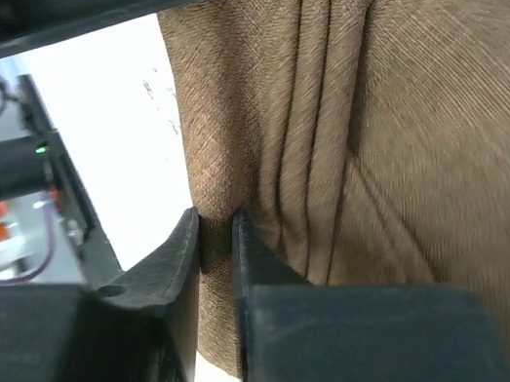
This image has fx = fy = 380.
How far should you strafe to line up with the brown cloth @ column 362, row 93, in centimeters?

About 4.6 centimetres right.

How much more must the gripper move forward for its fingers to be level with the brown cloth, in centimeters?

It's 1.5 centimetres.

